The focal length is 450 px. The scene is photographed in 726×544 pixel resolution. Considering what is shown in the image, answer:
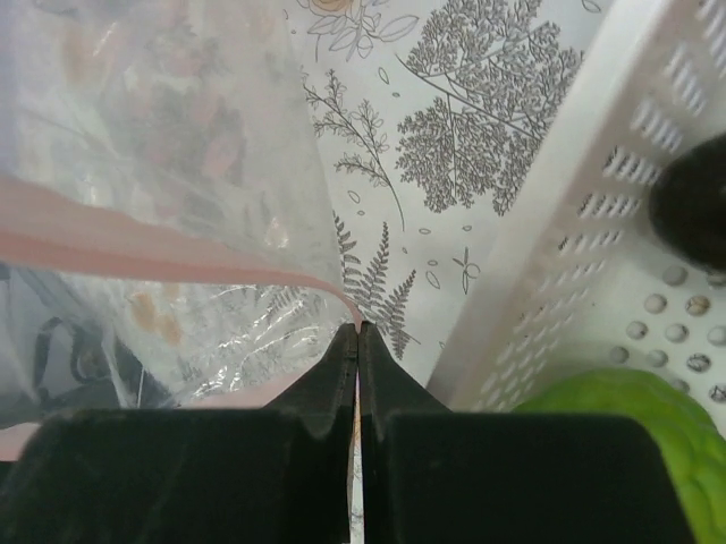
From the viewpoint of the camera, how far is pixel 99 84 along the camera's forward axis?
0.352m

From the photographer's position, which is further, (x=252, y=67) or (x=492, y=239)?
(x=252, y=67)

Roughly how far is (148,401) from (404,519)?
42.9 centimetres

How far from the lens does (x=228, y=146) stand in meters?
0.279

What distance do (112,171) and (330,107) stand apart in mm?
235

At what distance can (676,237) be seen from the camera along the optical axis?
0.124 m

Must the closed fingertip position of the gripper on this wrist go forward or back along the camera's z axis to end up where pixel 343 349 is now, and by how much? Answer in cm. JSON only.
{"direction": "back", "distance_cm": 3.3}

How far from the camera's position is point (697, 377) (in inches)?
6.12

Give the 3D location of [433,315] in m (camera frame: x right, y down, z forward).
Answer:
(0.034, 0.019, 0.218)

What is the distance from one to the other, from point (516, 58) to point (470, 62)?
0.019 m

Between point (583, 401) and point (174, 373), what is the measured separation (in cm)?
33.1

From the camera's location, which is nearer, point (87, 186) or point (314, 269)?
point (314, 269)

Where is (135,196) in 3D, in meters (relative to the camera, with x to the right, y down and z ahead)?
(-0.182, -0.064, 0.353)

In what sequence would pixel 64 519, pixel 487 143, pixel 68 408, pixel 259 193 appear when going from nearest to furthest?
pixel 64 519 < pixel 487 143 < pixel 259 193 < pixel 68 408

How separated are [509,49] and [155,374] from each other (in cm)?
37.0

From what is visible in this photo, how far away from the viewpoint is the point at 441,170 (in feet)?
0.657

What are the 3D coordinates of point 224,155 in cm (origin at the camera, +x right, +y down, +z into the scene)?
(-8.9, -7.7, 28.2)

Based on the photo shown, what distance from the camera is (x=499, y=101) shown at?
0.180 m

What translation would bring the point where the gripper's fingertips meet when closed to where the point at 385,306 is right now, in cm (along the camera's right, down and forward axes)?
(1.3, -0.4, 8.4)

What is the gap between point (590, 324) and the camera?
170 millimetres

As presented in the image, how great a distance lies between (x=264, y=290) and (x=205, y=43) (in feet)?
0.516

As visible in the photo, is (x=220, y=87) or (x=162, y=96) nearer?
(x=220, y=87)

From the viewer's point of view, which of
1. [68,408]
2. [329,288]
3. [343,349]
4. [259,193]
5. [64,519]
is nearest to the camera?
[64,519]

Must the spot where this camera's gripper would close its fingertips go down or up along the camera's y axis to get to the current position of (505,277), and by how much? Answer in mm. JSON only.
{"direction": "up", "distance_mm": 19}

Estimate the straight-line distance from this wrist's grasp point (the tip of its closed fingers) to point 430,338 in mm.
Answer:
80

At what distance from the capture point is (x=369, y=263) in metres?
0.234

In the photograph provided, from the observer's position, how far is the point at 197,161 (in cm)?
29.8
